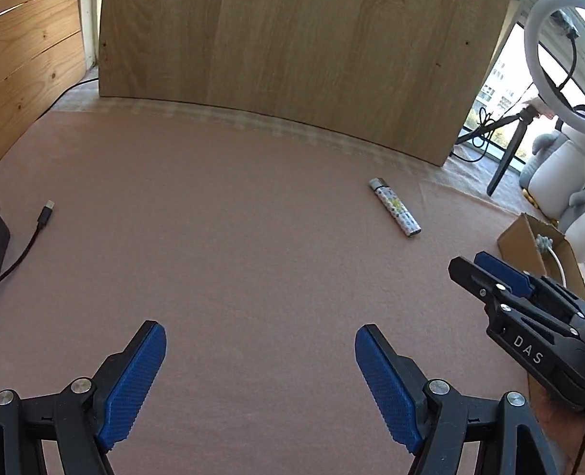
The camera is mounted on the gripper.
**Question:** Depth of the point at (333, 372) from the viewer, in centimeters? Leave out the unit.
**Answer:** 20.9

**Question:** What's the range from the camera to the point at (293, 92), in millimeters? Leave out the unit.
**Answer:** 381

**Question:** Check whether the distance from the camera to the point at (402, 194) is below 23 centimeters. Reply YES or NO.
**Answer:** NO

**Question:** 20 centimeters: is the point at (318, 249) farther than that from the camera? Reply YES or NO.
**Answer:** YES

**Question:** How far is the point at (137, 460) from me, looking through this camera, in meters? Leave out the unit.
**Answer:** 0.133

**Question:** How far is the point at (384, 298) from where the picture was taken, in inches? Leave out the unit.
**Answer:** 10.3

